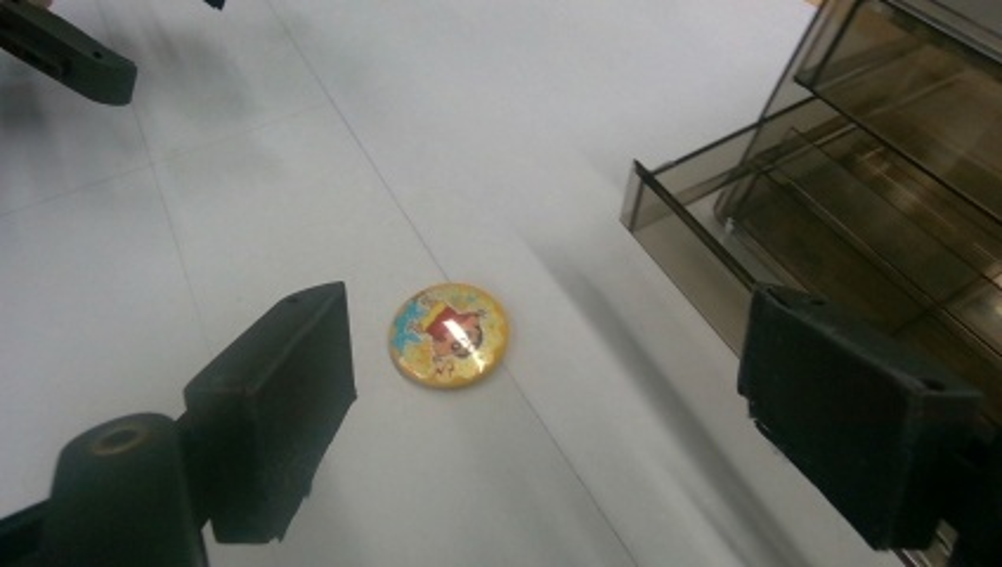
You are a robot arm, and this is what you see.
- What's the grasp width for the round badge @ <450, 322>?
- 4.3 centimetres
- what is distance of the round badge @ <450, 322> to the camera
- 19.0 centimetres
